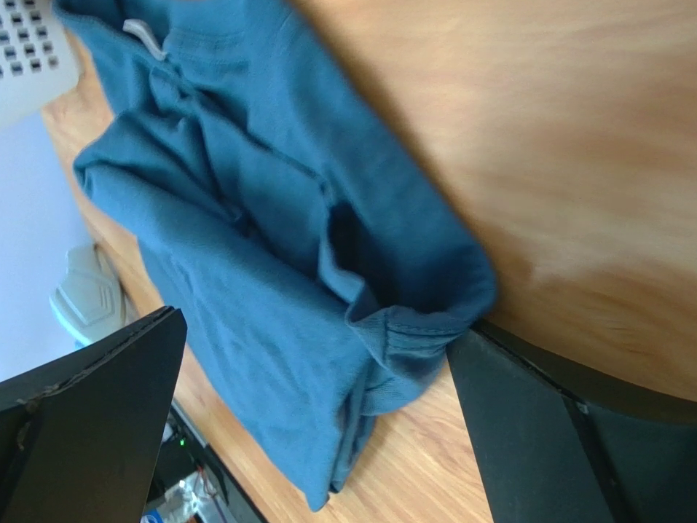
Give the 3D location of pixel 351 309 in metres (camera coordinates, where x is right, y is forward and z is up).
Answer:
(0.001, 0.141, -0.014)

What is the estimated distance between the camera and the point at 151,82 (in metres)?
0.210

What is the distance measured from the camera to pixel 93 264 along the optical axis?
0.660 metres

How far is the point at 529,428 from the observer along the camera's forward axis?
95mm

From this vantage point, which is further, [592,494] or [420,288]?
[420,288]

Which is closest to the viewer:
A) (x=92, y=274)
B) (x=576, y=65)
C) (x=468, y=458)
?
(x=576, y=65)

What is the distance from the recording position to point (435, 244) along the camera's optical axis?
0.137 metres

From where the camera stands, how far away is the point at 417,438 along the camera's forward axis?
0.203 m

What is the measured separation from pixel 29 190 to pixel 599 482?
2.791ft

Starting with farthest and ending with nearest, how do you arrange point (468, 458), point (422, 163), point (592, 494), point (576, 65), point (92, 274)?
point (92, 274) → point (468, 458) → point (422, 163) → point (576, 65) → point (592, 494)

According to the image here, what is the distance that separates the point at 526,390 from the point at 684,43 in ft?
0.222

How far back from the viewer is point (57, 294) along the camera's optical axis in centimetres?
62.2

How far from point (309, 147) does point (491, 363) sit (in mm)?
82

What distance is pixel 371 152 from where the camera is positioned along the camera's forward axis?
0.139 metres

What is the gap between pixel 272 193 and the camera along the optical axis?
17.4cm

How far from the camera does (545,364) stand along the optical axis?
97mm

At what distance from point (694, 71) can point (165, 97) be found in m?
0.191

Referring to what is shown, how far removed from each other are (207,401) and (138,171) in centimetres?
37.5

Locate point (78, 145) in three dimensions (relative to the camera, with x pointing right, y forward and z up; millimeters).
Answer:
(-304, 505, 131)

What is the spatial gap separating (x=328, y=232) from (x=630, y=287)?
84mm

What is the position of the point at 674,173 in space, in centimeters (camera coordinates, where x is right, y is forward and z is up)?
(6.1, 9.1, 1.6)

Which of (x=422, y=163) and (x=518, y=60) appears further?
(x=422, y=163)

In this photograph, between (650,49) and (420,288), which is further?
(420,288)
